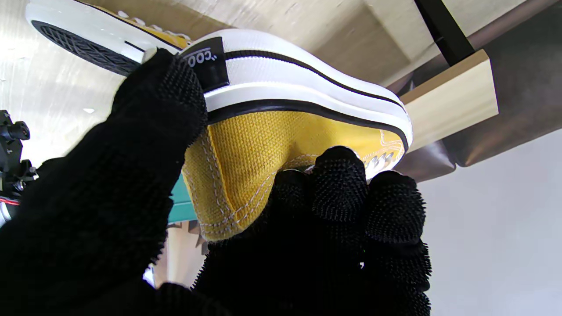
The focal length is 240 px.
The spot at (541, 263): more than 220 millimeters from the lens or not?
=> yes
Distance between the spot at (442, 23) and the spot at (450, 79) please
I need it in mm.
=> Close to 57 millimeters.
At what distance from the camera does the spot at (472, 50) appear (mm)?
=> 224 millimeters or so.
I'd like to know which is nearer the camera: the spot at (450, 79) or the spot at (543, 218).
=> Should be the spot at (450, 79).
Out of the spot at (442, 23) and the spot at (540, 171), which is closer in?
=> The spot at (442, 23) sits closer.
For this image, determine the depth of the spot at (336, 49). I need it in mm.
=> Approximately 392 millimeters.
